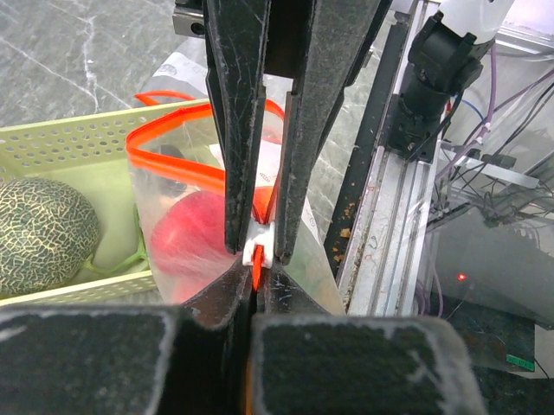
Of the pair point column 374, row 281 and point column 384, row 134, the one farther out is point column 384, row 134.
Of point column 98, row 196 and point column 99, row 105, the one sitting further away is point column 99, row 105.
Taking depth into account, point column 332, row 132 and point column 119, row 296 are 0.36 meters apart.
Point column 32, row 156 sits 0.42 meters from the camera.
Taking depth into account, point column 98, row 196 and point column 384, row 134 are 0.41 meters apart.
The distance between the camera and point column 332, row 132 comes out to 0.51 meters.
